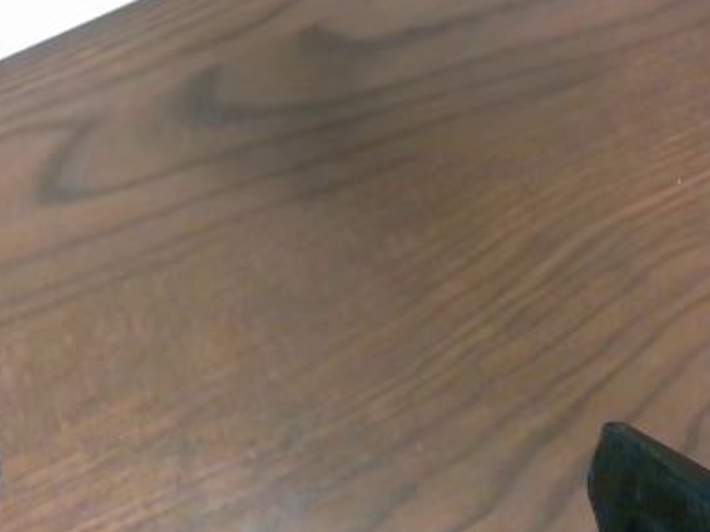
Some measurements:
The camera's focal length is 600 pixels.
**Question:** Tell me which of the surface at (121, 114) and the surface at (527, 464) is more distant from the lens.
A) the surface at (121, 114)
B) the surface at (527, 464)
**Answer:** A

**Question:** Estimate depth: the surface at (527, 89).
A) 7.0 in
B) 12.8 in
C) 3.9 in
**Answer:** B

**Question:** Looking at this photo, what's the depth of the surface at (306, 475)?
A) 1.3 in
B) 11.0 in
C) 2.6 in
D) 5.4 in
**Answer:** B

